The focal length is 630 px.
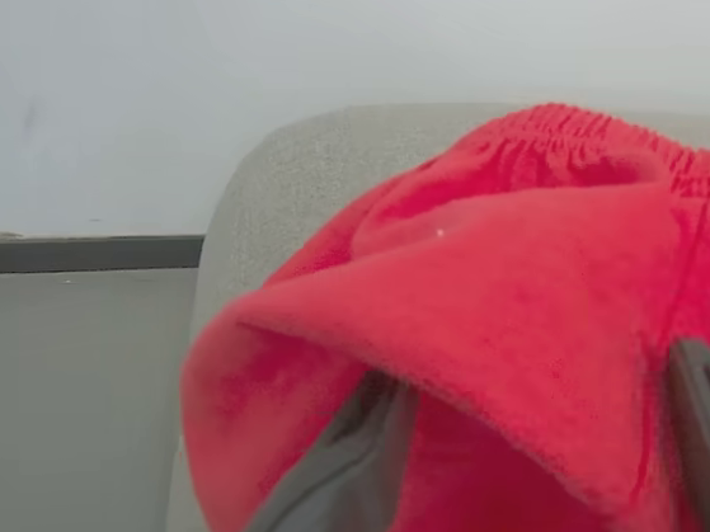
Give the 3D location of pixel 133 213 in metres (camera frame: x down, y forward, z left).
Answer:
(-0.053, 0.767, 0.233)

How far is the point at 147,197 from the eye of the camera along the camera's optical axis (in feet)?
2.47

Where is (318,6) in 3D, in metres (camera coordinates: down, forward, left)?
(-0.231, 0.614, 0.029)

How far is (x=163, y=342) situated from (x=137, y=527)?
0.21 meters

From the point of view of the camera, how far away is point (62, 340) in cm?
72.7

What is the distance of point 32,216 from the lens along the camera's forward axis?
0.76 m

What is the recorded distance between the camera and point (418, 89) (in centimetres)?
67.2

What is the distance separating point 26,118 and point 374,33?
334mm

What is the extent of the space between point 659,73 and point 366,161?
1.572 ft

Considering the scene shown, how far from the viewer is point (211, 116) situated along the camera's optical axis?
0.69m

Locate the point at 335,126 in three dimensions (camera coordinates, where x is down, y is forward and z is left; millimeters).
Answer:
(-80, 389, 9)

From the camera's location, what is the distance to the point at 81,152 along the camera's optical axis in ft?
2.33

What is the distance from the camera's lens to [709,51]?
0.65 meters

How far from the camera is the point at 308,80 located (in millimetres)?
663

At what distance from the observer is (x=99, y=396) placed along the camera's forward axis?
67.6 centimetres

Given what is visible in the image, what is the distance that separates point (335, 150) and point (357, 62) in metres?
0.32

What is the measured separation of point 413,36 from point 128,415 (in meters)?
0.46
